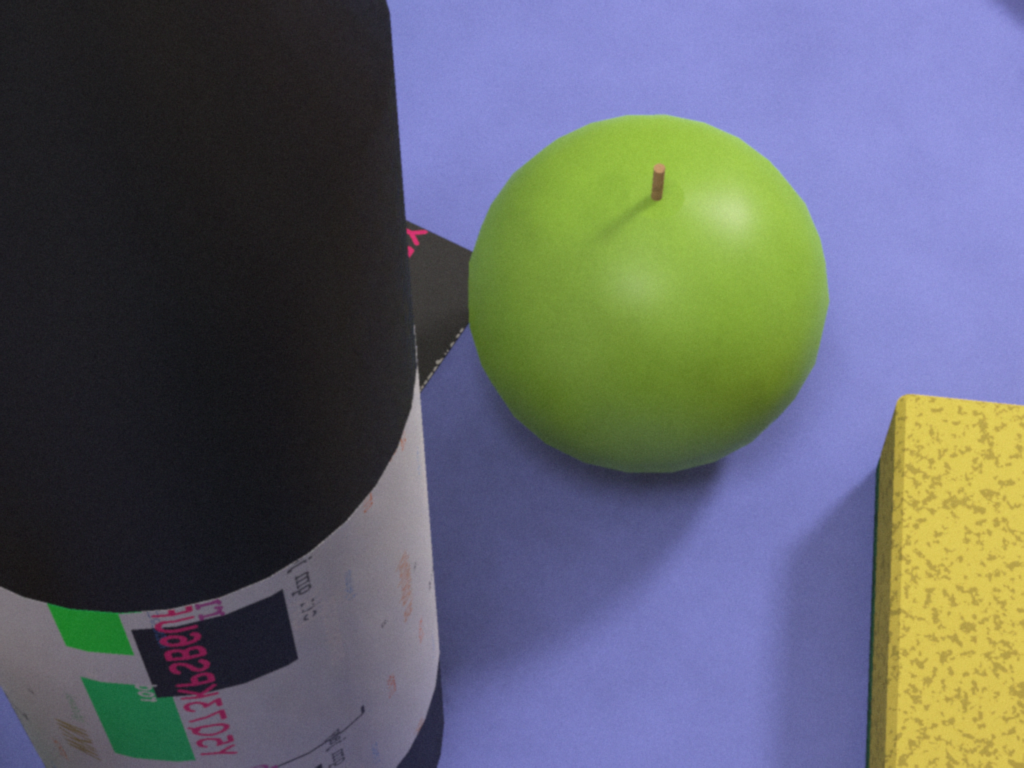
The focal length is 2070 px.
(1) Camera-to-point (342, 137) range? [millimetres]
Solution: 259 mm
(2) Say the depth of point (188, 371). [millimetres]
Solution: 262 mm
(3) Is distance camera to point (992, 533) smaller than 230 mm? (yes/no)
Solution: no
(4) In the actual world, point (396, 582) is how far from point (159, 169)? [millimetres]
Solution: 136 mm
